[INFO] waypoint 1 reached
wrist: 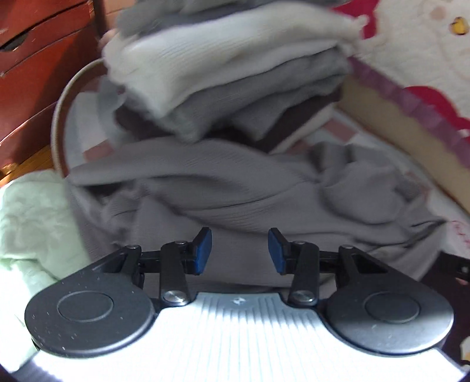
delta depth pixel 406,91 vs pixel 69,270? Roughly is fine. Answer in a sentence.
The additional distance from the camera to pixel 406,91, beyond pixel 69,270, is 12 cm.
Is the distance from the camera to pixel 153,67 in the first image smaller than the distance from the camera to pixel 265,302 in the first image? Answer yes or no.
no
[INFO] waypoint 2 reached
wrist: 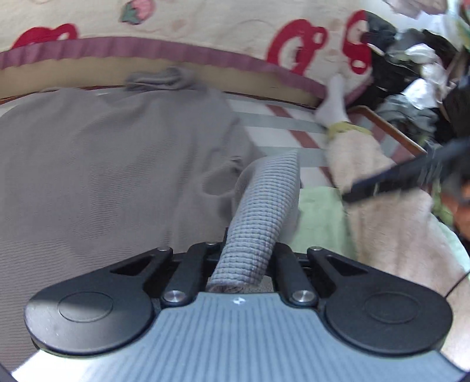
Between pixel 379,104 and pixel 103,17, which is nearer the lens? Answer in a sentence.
Comparing pixel 103,17 and pixel 379,104, the smaller distance from the camera belongs to pixel 103,17.
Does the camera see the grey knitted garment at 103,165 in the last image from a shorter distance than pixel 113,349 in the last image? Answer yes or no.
no
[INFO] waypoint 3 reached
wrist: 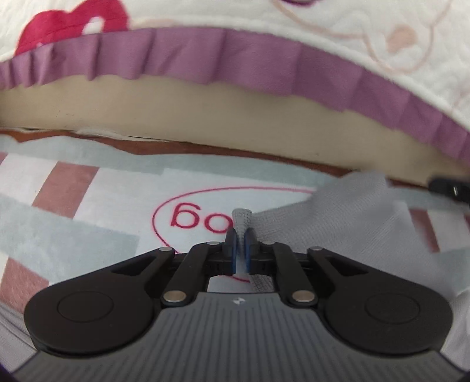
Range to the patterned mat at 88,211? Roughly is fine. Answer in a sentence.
The patterned mat at 88,211 appears at a camera distance of 16 cm.
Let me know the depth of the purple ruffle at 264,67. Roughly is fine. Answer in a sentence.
Relative to the camera, the purple ruffle at 264,67 sits at a depth of 15 cm.
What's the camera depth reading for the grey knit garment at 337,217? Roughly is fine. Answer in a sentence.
The picture puts the grey knit garment at 337,217 at a depth of 18 cm.
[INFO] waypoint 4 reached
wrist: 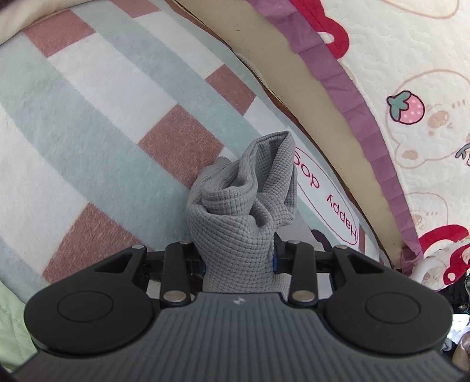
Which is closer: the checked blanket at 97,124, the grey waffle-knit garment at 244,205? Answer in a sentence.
Of the grey waffle-knit garment at 244,205 and the checked blanket at 97,124, the one nearer the lens is the grey waffle-knit garment.
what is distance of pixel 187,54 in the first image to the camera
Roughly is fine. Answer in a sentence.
The depth of pixel 187,54 in the first image is 14 cm.
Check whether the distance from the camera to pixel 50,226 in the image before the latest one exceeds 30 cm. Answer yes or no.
no
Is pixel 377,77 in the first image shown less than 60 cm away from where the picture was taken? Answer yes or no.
yes
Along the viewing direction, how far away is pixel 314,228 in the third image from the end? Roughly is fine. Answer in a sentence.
From the lens, pixel 314,228 in the third image from the end is about 31 cm away.
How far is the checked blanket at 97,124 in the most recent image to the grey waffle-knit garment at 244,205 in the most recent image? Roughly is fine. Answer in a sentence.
The straight-line distance between the checked blanket at 97,124 in the most recent image and the grey waffle-knit garment at 244,205 in the most recent image is 14 cm.
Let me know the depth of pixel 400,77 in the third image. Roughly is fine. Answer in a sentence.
The camera sees pixel 400,77 in the third image at a depth of 14 cm.
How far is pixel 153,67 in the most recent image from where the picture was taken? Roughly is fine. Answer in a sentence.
From where the picture was taken, pixel 153,67 in the most recent image is about 20 cm away.
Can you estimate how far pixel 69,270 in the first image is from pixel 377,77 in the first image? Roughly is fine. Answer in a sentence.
The distance from pixel 377,77 in the first image to pixel 69,270 in the first image is 60 cm.
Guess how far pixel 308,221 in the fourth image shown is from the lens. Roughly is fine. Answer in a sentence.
In camera coordinates, pixel 308,221 in the fourth image shown has a depth of 30 cm.
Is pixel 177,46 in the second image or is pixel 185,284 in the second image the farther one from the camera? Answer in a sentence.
Between pixel 177,46 in the second image and pixel 185,284 in the second image, the one lying at greater depth is pixel 177,46 in the second image.
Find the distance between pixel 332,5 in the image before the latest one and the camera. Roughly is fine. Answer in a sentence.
From the lens, pixel 332,5 in the image before the latest one is about 11 cm away.
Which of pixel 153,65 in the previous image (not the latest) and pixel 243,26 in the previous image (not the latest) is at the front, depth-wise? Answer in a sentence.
In the depth comparison of pixel 153,65 in the previous image (not the latest) and pixel 243,26 in the previous image (not the latest), the closer one is pixel 243,26 in the previous image (not the latest).
